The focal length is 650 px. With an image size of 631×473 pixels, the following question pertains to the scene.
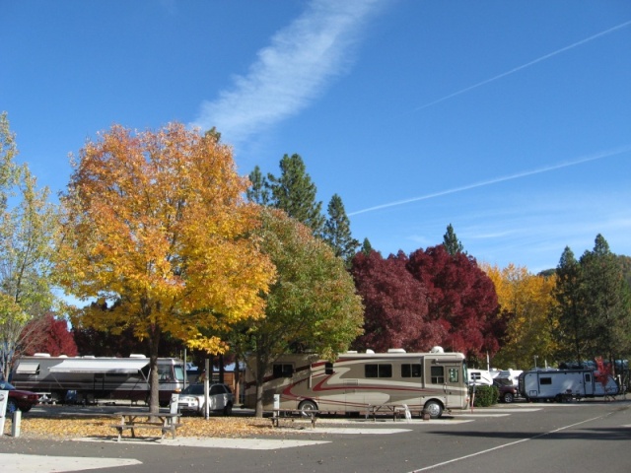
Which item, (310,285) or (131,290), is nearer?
(131,290)

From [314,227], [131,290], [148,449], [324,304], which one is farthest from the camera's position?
[314,227]

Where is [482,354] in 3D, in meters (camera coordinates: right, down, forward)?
(14.59, 10.29, 56.31)

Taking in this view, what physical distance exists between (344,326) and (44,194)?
41.1 ft

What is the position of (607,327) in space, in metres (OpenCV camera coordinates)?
(25.62, 7.99, 56.53)

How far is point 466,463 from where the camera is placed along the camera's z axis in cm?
1325

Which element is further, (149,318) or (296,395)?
(296,395)

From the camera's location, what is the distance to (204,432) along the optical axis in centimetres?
2064

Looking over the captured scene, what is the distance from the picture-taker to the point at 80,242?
21766 mm

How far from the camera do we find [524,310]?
211 ft

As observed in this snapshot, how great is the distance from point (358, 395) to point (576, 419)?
946 cm

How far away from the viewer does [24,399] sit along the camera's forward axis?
89.1 ft

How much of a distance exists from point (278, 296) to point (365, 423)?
22.0ft

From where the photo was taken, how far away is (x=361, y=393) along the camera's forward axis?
2986cm

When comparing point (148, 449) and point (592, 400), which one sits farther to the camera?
point (592, 400)

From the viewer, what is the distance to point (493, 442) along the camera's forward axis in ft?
58.0

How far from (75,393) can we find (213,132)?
18229mm

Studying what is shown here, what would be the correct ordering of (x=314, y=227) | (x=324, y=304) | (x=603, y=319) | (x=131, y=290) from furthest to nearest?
(x=603, y=319) → (x=314, y=227) → (x=324, y=304) → (x=131, y=290)

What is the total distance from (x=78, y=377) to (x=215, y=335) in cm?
1778

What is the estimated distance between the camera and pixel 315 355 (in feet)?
99.3

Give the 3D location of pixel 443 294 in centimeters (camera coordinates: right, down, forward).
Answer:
(932, 421, 4709)

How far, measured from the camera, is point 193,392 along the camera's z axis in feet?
103

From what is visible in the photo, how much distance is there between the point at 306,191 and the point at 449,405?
20964 mm
